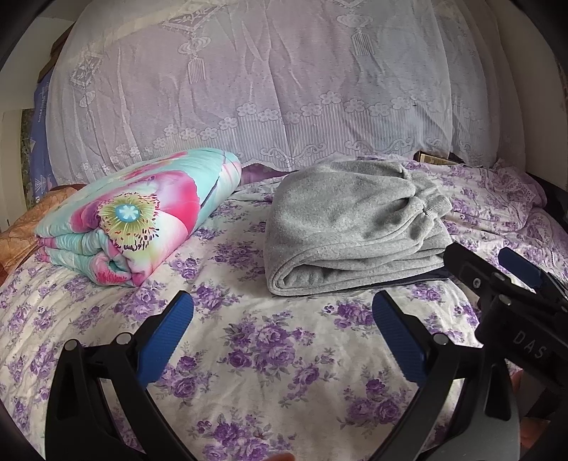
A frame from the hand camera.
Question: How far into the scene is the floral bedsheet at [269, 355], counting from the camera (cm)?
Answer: roughly 17.2 cm

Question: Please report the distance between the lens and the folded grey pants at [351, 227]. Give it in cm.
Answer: roughly 24.3 cm

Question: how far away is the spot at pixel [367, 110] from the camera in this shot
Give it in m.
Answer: roughly 0.444 m

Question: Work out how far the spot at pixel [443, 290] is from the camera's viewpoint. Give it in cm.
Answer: roughly 21.9 cm

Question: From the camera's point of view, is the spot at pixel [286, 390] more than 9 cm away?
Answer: yes

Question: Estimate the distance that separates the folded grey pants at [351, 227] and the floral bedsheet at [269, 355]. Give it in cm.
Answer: roughly 16.2 cm

